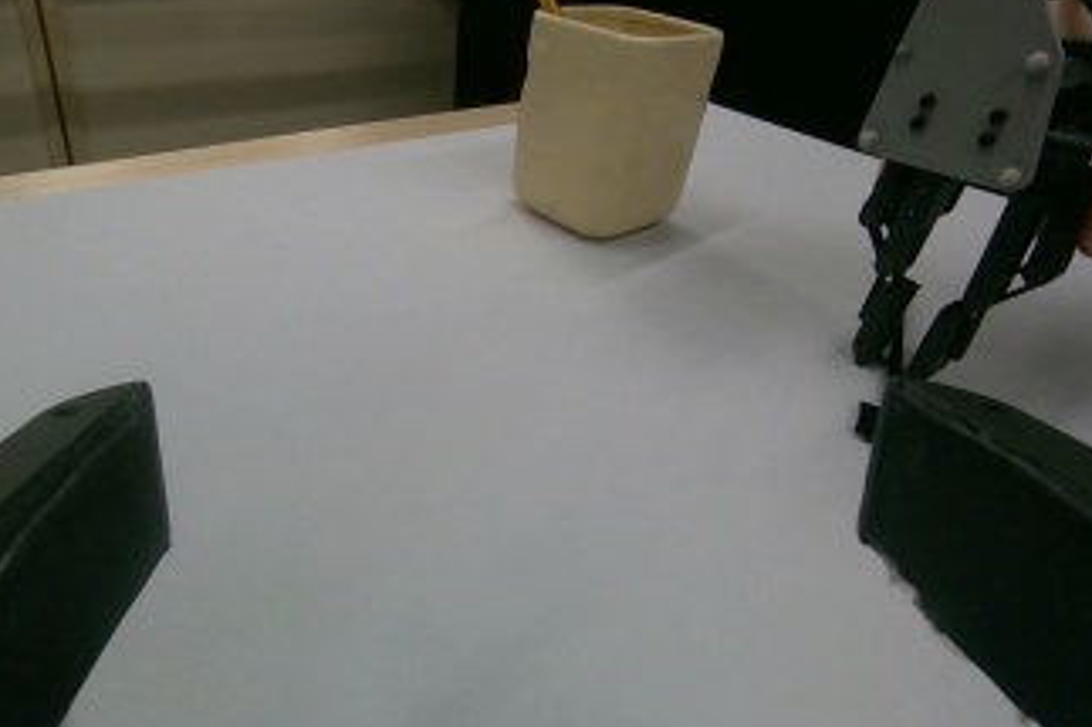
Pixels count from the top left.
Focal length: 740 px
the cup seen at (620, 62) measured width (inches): 3.8
